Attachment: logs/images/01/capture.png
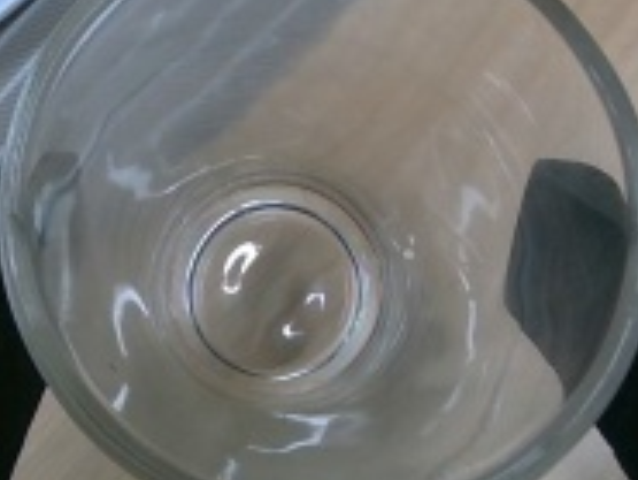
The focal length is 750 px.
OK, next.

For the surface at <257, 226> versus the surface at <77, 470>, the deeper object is the surface at <77, 470>.
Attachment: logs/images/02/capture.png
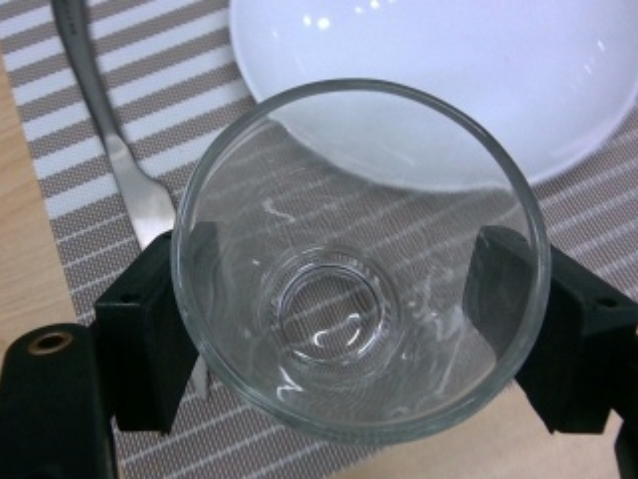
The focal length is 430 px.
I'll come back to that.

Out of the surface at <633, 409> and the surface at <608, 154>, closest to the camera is the surface at <633, 409>.
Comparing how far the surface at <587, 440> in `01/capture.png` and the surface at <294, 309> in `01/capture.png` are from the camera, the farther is the surface at <587, 440> in `01/capture.png`.
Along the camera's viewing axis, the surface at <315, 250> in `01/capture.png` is 17.5 cm out.
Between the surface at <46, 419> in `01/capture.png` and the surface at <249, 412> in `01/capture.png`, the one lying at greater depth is the surface at <46, 419> in `01/capture.png`.
